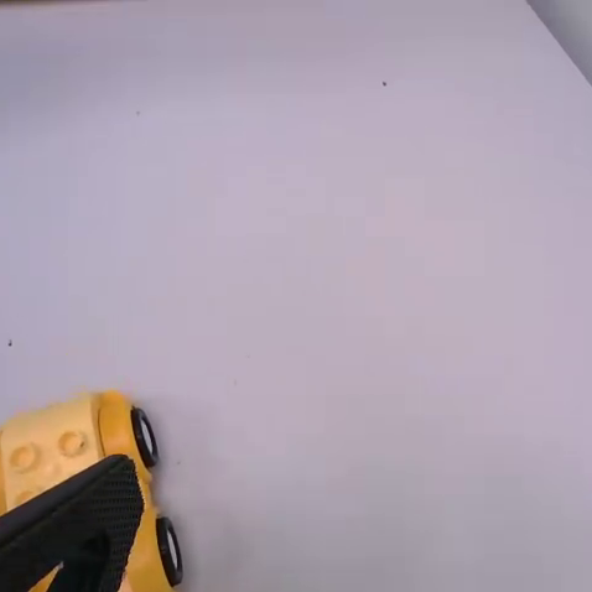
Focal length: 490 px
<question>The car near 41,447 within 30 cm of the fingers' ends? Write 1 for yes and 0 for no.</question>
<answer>1</answer>
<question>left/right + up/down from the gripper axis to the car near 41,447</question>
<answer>left: 12.2 cm / down: 5.4 cm</answer>
